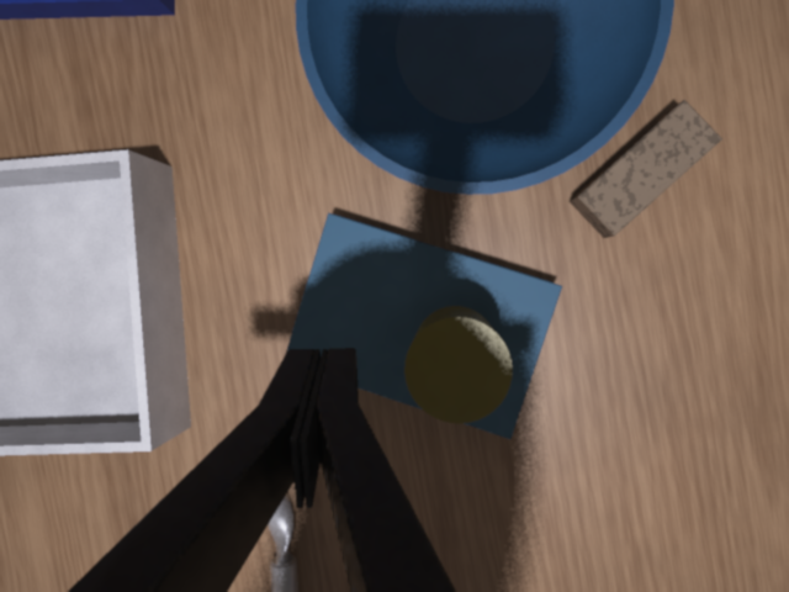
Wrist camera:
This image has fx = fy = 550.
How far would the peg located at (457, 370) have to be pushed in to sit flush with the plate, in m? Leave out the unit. 0.06
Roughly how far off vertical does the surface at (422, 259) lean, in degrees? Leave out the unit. 90
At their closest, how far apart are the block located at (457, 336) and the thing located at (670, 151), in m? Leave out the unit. 0.03
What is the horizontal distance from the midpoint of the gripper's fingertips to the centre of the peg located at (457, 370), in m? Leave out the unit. 0.04
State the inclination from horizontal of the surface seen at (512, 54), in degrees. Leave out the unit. 0
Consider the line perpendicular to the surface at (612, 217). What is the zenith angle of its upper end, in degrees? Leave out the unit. 1
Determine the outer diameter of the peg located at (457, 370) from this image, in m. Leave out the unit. 0.04
